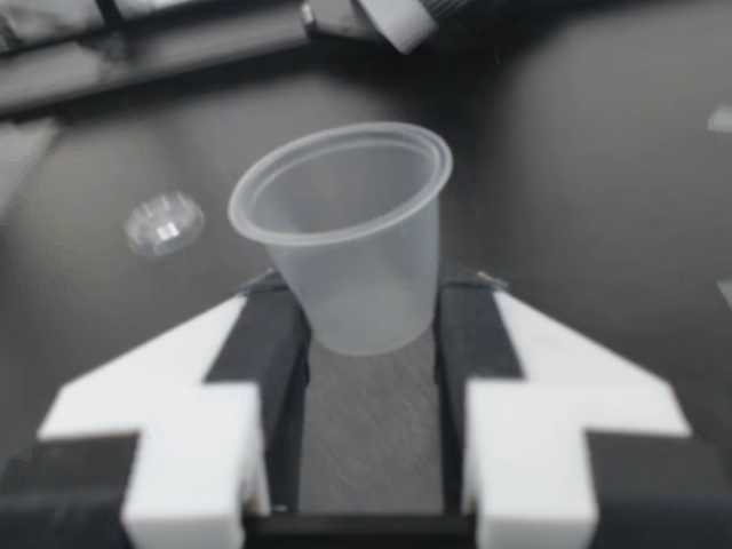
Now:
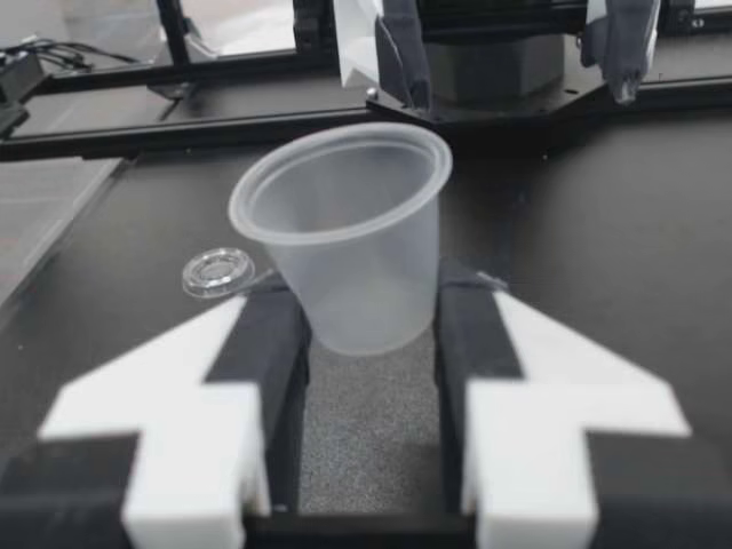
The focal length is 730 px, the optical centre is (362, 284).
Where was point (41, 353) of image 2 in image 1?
out of view
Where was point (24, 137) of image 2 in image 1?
out of view
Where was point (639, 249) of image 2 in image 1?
[606, 145]
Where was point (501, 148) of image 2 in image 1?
[453, 60]
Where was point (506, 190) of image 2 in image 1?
[461, 102]
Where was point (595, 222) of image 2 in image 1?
[557, 123]
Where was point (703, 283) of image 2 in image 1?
[677, 170]
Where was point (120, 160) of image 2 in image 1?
[55, 122]
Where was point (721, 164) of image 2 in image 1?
[684, 48]
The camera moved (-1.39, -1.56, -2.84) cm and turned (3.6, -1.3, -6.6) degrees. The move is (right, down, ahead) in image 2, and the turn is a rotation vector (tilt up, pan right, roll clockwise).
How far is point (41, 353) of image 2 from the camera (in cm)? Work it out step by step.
Same point in image 1: out of view, so can't triangulate
Depth: about 43.4 cm
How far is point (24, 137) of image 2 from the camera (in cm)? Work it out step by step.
Same point in image 1: out of view, so can't triangulate
Depth: about 72.7 cm
